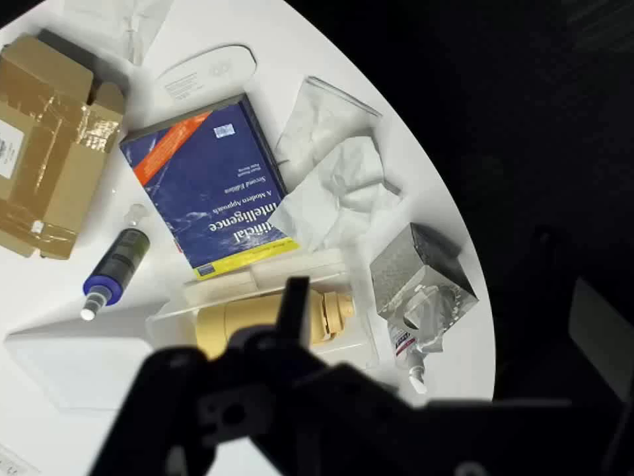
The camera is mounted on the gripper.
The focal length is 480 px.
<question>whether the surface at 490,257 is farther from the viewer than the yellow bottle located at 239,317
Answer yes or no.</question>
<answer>Yes</answer>
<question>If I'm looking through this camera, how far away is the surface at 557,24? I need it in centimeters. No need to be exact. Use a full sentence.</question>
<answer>The surface at 557,24 sits 150 centimeters from the camera.</answer>
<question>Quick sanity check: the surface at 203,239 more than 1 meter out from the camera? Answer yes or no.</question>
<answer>No</answer>
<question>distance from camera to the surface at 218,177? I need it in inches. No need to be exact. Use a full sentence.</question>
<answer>The distance from the camera to the surface at 218,177 is 28 inches.</answer>
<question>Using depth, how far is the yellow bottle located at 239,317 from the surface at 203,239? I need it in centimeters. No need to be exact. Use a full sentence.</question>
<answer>The Euclidean distance from the yellow bottle located at 239,317 to the surface at 203,239 measures 14 centimeters.</answer>
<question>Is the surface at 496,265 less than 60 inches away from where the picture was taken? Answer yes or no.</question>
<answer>No</answer>
